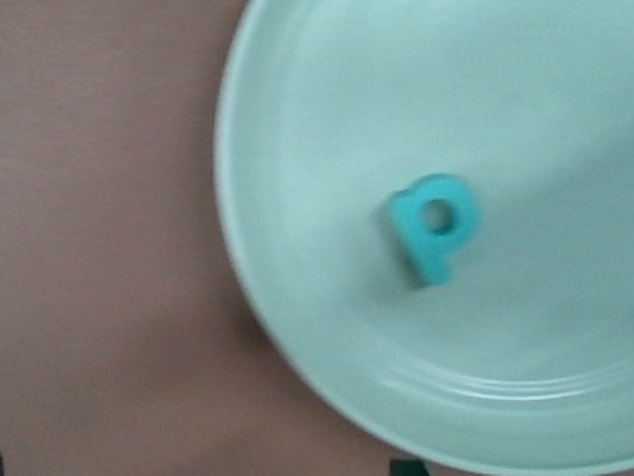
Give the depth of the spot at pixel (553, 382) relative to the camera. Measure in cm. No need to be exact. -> 24
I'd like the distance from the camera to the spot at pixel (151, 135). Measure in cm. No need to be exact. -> 22
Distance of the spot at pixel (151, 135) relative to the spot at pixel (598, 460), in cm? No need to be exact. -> 17
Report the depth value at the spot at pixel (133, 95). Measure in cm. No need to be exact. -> 22
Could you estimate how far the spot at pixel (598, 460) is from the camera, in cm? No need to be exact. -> 23
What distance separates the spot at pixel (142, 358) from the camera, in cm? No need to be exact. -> 24
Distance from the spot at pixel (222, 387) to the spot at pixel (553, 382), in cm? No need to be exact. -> 11
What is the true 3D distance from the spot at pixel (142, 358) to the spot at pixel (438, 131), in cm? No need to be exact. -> 12
